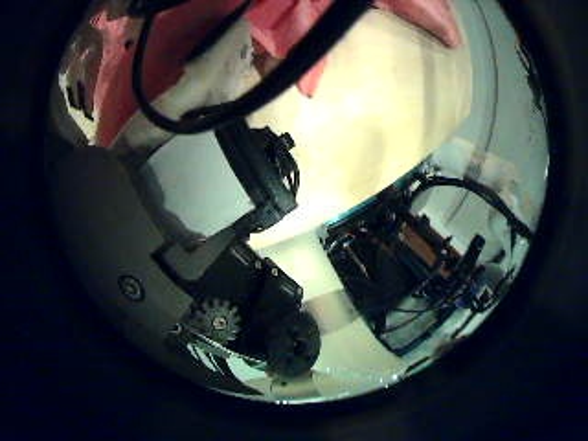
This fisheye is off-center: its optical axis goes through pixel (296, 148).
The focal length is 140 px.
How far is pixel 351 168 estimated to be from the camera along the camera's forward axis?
0.14m

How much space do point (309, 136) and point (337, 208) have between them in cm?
10.2

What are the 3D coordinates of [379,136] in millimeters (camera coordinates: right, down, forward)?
(88, -13, 134)

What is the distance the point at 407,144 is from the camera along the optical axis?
0.16 metres

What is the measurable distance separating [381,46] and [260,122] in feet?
0.42

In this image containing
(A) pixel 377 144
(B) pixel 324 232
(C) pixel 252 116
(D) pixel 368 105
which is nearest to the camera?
(C) pixel 252 116

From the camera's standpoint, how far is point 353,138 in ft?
0.40

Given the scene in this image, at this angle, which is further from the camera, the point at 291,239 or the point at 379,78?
the point at 291,239

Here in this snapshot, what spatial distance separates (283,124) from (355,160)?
84mm

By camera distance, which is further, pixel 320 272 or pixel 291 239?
pixel 291 239

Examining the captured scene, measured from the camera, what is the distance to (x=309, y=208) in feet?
0.46

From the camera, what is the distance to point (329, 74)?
0.09 meters

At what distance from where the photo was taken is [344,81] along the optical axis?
0.10m

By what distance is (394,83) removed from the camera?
0.12 m

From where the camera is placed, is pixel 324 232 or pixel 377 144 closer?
pixel 377 144

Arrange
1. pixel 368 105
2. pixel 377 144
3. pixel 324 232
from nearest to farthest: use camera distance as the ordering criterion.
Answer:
pixel 368 105, pixel 377 144, pixel 324 232

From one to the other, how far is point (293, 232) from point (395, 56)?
0.733 feet

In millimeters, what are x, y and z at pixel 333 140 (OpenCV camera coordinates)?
(32, -7, 116)

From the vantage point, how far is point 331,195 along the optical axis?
142mm

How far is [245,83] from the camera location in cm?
7.8

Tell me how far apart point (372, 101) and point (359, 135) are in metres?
0.03

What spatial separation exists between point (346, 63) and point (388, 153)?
11.7 cm

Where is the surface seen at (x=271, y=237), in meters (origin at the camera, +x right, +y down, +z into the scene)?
(-0.029, 0.102, 0.141)
